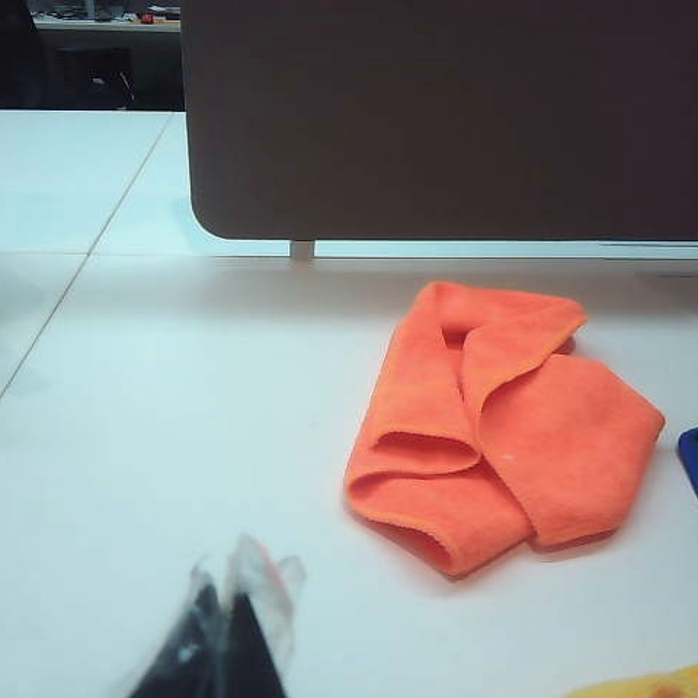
[INFO] sideways offset of the folded orange cloth at pixel [499, 422] from fingertips: right by 12.7 centimetres
